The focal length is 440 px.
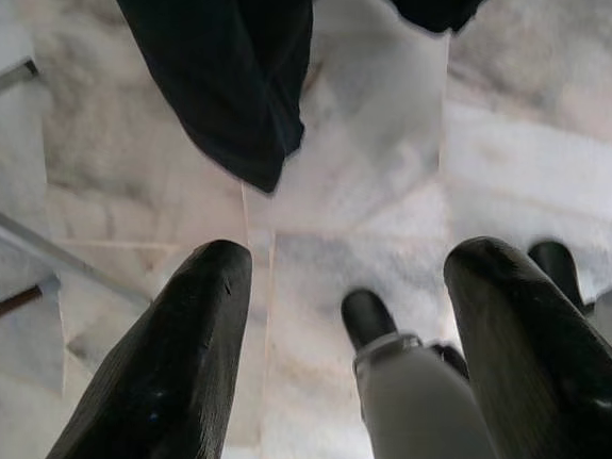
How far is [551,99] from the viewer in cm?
63.2

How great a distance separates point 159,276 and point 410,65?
502 millimetres

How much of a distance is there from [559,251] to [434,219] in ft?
0.604

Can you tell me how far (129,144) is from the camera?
68.3 cm

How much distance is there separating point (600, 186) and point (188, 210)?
0.624 m

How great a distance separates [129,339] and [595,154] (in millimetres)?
738

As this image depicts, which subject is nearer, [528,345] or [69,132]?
[528,345]

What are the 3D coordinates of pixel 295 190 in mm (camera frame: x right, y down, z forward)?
(-15, -61, 658)

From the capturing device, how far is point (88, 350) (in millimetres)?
682

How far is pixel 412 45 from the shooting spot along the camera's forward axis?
64.6cm

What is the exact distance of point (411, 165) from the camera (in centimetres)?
64.5

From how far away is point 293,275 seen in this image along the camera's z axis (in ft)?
2.157

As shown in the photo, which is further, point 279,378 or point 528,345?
point 279,378

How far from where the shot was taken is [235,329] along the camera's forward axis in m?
0.085

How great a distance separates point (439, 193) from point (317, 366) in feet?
1.052

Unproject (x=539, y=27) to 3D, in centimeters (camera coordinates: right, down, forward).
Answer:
(35.1, -30.5, 63.4)

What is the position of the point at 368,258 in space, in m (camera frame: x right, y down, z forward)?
(0.096, 0.043, 0.649)

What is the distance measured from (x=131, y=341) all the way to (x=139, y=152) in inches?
26.53

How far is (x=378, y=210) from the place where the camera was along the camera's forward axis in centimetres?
64.8

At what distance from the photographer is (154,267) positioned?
677 mm
